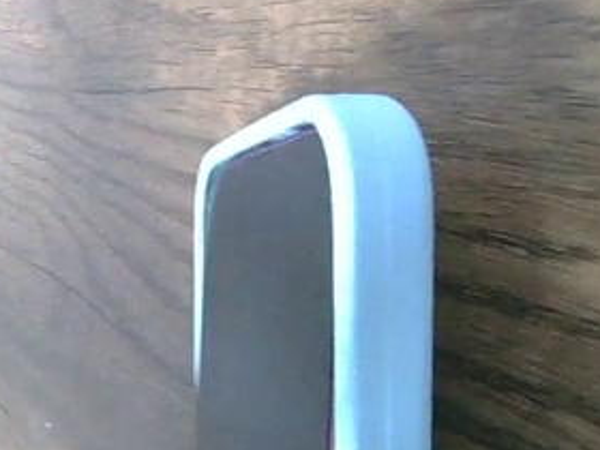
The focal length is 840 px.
How far from the point at (43, 178) is the point at (442, 144) (centimeters)? -> It comes to 17.6 centimetres.
Estimate, in the real 3D scene, the distance from the point at (37, 170) to the point at (352, 331). I need it in centimeters. -> Somewhere around 20.2 centimetres.
what's the real distance the point at (506, 82) to the point at (245, 95)
I need it in centimeters. -> About 6.5 centimetres, straight-line.
Report the depth value at the point at (43, 178). I need it in centimeters. -> It's about 26.9 centimetres away.
How far into the scene is the point at (352, 331), counting from the camera (centimeters)? -> 9.8 centimetres, roughly.
